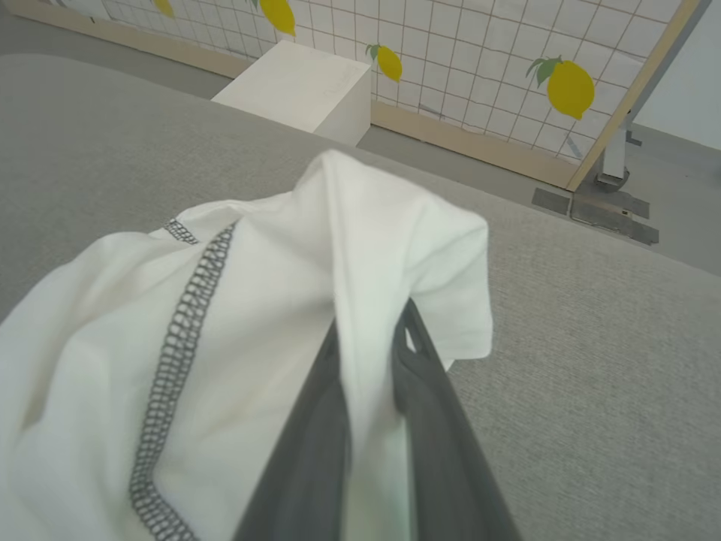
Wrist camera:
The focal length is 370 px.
The range from the camera to pixel [654, 497] is 0.169 metres.
The estimated depth of pixel [149, 222] from the camera is 0.248 metres.
From where the picture was taken, pixel [557, 288] is about 0.226 metres away.
Seen from the camera, pixel [287, 161] lies further off than pixel [590, 521] by about 0.116 metres.
Straight-line distance, pixel [287, 161] to pixel [654, 497]: 0.295 metres.
The distance from the camera to pixel [468, 107] is 0.673 metres.
The distance from the camera to pixel [472, 98] comes out to 0.659 metres.
